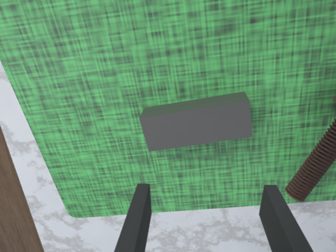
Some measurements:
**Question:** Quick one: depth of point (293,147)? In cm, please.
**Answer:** 22.4 cm.

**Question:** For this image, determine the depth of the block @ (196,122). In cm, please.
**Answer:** 19.8 cm.

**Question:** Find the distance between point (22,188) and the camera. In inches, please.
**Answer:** 52.2 in.

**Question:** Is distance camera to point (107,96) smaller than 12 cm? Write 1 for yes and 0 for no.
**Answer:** 0

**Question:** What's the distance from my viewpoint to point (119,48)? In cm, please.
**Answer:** 20.4 cm.

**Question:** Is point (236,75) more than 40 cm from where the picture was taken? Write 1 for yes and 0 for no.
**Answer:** 0

